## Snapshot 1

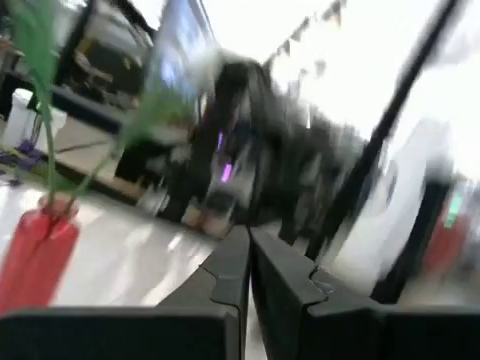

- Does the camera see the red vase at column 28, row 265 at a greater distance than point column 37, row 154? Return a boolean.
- false
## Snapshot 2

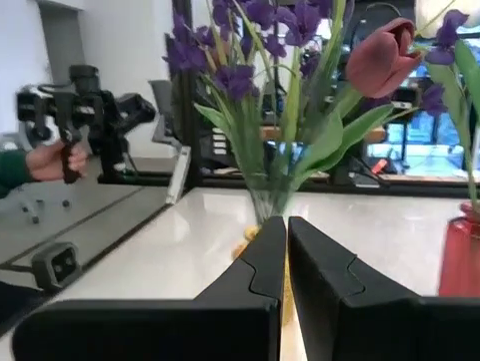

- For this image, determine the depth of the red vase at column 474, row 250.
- about 27.9 cm
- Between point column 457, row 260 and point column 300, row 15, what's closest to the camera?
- point column 300, row 15
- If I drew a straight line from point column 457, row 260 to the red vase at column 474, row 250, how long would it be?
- about 1.9 cm
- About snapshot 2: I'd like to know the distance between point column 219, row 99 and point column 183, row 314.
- about 31.1 cm
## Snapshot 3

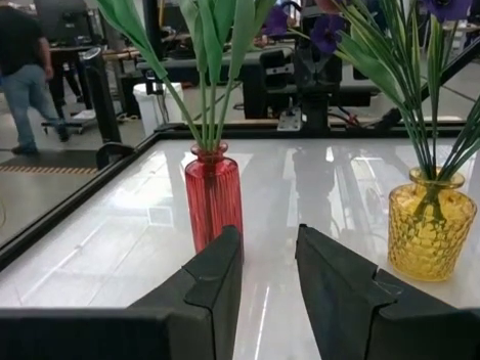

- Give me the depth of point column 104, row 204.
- about 52.1 cm
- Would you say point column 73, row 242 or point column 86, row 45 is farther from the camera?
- point column 86, row 45
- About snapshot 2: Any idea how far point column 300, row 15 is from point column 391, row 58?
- about 10.7 cm
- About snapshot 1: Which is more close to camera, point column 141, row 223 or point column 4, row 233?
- point column 4, row 233
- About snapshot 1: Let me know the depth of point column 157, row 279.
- about 52.1 cm
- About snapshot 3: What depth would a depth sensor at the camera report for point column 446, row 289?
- about 32.2 cm
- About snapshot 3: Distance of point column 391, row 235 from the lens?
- about 34.9 cm
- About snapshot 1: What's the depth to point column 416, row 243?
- about 91.7 cm
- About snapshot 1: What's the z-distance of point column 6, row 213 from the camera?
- about 48.1 cm
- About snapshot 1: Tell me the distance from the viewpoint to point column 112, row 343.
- about 3.5 cm
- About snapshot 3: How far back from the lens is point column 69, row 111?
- about 434.6 cm
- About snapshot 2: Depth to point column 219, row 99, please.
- about 32.9 cm
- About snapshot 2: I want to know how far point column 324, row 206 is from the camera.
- about 66.1 cm
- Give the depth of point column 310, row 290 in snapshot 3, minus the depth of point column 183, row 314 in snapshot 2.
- 5.6 cm
